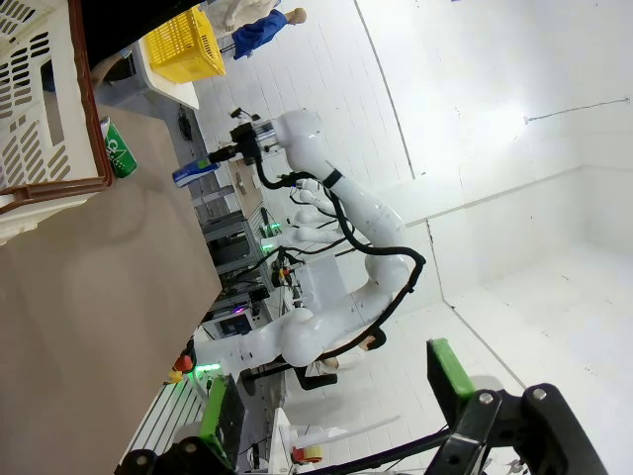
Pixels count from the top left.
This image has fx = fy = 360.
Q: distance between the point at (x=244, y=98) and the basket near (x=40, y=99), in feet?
About 11.6 ft.
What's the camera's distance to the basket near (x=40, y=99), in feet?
About 1.0 ft.
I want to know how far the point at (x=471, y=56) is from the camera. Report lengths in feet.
About 10.8 ft.
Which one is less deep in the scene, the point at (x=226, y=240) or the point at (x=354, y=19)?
The point at (x=226, y=240).
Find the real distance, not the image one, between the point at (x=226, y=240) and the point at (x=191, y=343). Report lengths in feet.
About 5.6 ft.
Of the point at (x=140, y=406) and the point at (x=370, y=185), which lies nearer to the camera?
The point at (x=140, y=406).
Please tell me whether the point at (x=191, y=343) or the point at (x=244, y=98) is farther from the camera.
The point at (x=244, y=98).
